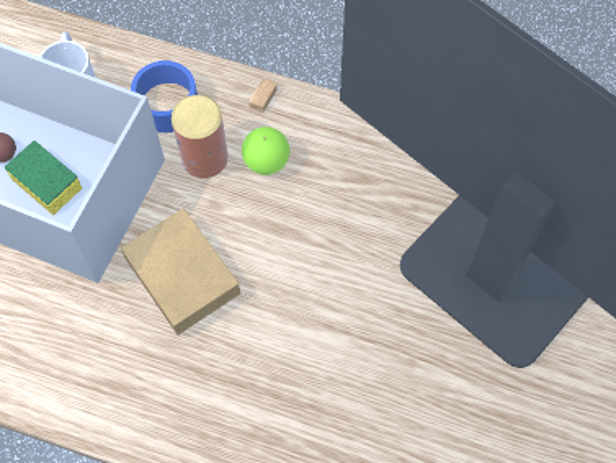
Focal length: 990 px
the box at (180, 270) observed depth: 1.3 m
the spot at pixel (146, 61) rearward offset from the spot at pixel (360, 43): 0.3 m
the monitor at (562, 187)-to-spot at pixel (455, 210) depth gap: 0.3 m
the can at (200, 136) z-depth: 1.3 m
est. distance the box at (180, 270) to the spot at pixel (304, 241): 0.2 m
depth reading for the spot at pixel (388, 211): 1.4 m
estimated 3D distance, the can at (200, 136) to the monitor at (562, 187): 0.5 m
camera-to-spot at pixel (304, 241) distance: 1.4 m
